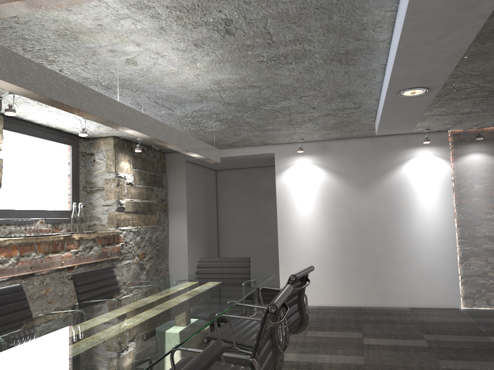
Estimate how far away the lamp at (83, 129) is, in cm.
401.6
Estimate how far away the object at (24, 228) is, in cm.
359.6
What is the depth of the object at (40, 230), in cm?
380.3
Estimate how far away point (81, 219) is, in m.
4.247
